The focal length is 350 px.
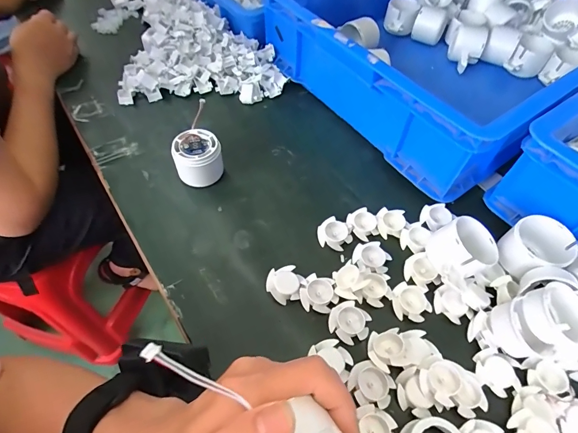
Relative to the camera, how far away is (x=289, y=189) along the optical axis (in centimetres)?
46.8

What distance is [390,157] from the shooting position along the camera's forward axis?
1.558 ft

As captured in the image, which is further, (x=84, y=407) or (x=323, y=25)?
(x=323, y=25)

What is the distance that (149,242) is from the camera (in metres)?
0.40

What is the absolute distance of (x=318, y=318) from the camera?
1.177 feet

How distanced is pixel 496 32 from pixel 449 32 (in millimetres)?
77

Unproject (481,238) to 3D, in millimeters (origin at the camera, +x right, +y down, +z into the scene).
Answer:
(210, 24, 381)

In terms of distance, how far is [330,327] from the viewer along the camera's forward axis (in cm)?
35.3

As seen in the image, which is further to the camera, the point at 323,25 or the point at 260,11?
the point at 260,11

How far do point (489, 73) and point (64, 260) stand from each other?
0.87 meters

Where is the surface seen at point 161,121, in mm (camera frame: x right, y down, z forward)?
(-191, -143, 524)

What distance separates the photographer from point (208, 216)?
42.7 centimetres

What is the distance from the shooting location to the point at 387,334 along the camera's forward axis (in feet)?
1.12

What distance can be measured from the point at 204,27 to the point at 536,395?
25.92 inches

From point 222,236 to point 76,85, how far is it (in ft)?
1.20

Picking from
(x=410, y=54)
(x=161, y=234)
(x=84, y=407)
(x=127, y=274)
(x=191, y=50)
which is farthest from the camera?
(x=127, y=274)

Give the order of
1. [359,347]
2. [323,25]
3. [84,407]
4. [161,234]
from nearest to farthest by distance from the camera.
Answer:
[84,407] → [359,347] → [161,234] → [323,25]

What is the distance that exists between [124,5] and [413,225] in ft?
2.24

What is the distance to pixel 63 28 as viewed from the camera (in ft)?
1.80

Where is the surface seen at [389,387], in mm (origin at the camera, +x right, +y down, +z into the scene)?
(90, 154, 315)

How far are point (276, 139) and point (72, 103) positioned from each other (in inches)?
12.37

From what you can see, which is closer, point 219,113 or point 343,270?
point 343,270

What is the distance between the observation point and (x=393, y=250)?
408mm
